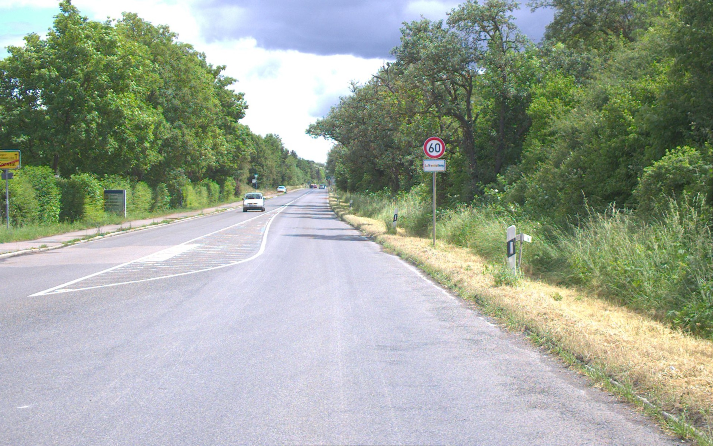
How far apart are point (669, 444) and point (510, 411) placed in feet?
4.54

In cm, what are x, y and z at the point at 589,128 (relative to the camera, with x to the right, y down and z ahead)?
(618, -234, 3339)

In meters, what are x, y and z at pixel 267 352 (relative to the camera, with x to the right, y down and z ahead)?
(-0.84, 1.29, 12.32)

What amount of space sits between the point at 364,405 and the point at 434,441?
1.44 meters

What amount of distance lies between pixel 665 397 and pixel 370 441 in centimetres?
241

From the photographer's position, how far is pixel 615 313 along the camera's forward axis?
15806 mm

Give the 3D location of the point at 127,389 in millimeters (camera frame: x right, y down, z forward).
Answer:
(-1769, 1326, 9939)

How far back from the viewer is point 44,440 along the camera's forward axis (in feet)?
25.7

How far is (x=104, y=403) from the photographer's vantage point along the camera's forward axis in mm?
9297

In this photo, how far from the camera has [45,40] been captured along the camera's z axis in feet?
193

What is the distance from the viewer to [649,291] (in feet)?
55.7

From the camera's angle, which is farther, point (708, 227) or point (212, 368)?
point (708, 227)

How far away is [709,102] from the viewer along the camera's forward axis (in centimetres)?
2316

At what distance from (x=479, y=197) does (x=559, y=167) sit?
12947 mm

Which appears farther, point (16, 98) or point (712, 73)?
point (16, 98)

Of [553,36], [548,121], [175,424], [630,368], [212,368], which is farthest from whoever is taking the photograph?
[553,36]

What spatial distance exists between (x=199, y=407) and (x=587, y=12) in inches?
1607

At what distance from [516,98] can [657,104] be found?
18.2m

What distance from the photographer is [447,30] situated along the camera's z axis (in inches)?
1829

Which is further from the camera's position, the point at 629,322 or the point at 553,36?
the point at 553,36

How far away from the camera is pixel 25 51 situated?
189 feet

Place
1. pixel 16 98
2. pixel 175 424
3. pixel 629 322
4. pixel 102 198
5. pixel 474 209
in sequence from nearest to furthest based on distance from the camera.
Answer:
pixel 175 424 < pixel 629 322 < pixel 474 209 < pixel 16 98 < pixel 102 198

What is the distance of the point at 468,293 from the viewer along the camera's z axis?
64.6 ft
